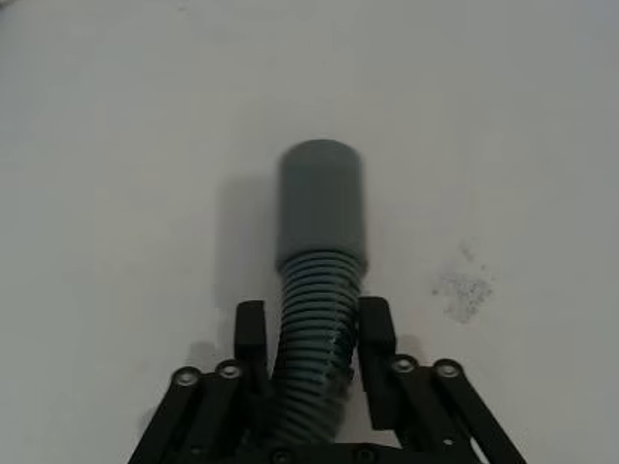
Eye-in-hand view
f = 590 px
(1) Camera-to-spot at (150, 101) range? Roughly is fine.
Solution: That's 20 centimetres.
(2) depth of the wider socket cuff
Roughly is fine.
Solution: Maybe 18 centimetres.
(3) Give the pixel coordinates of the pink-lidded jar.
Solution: This photo doesn't show any pink-lidded jar.
